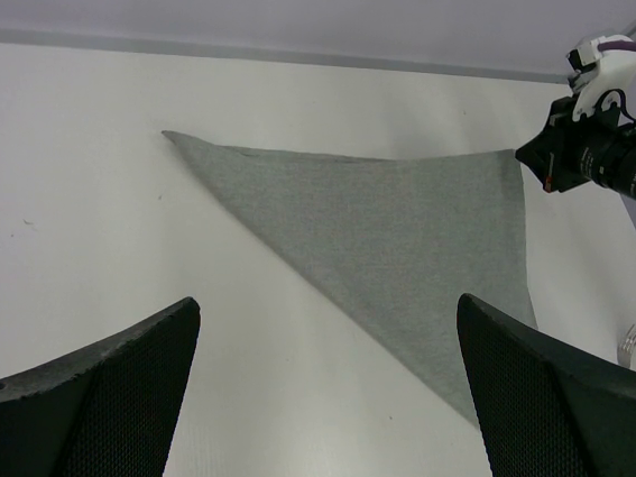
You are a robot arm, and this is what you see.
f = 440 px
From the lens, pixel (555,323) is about 618 millimetres away.
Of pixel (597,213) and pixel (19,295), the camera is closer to pixel (19,295).
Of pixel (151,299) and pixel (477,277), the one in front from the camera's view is pixel (151,299).
